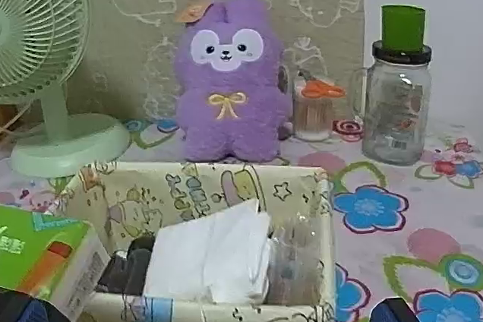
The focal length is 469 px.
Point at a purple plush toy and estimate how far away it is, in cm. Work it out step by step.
Location: (231, 84)
Edge pixels: (179, 81), (280, 77)
Apparent size = √((280 - 179)² + (81 - 77)²) = 101 px
Physical size ≈ 12.7 cm
Distance = focal length · physical size / apparent size = 469 · 12.7 / 101 = 59.0 cm
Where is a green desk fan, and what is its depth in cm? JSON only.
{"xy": [7, 38], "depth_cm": 45.0}
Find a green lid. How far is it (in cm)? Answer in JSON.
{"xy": [402, 29], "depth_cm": 47.2}
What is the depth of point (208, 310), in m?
0.230
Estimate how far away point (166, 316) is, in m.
0.235
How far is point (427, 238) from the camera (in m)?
0.411
